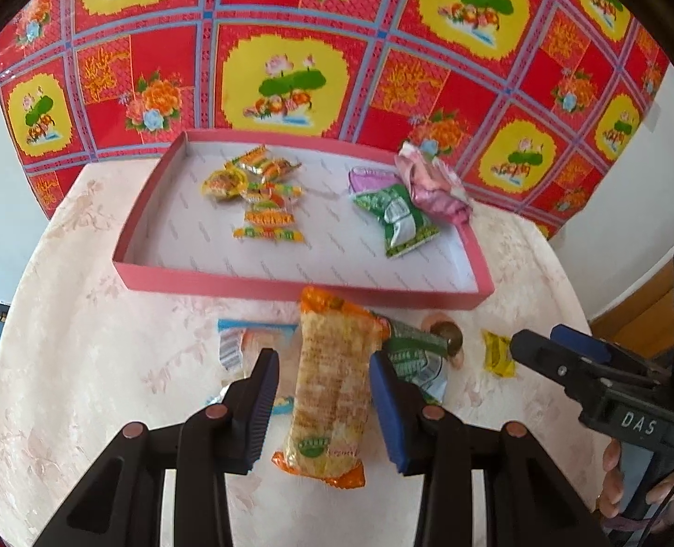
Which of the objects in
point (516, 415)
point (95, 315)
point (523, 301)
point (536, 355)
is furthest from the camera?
point (523, 301)

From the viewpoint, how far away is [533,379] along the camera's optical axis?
20.5 centimetres

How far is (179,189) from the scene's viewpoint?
0.729 feet

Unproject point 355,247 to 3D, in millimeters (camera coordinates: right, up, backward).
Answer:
(15, 21, -234)

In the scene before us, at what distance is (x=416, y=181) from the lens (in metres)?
0.209

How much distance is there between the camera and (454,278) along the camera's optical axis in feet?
0.804

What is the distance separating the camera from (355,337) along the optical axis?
0.146 m

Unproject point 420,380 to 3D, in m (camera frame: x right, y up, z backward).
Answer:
(0.051, -0.064, -0.159)

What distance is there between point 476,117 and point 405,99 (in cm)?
8.5

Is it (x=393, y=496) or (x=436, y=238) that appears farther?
(x=436, y=238)

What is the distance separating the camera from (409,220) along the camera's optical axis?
0.740ft

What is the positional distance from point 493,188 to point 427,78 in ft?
0.617

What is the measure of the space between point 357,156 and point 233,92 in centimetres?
14.4

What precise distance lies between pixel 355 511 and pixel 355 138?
12.46 inches

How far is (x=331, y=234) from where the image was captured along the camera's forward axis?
23.5 centimetres

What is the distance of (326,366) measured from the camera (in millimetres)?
137

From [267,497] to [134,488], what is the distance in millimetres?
107

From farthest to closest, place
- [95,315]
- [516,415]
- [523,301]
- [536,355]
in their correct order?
1. [523,301]
2. [516,415]
3. [95,315]
4. [536,355]

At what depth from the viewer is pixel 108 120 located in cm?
19.1

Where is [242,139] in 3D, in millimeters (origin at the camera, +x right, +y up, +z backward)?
(-93, 136, -253)

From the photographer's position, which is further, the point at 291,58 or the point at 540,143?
the point at 540,143

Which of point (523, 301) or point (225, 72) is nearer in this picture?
point (225, 72)

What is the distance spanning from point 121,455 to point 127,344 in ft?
0.401
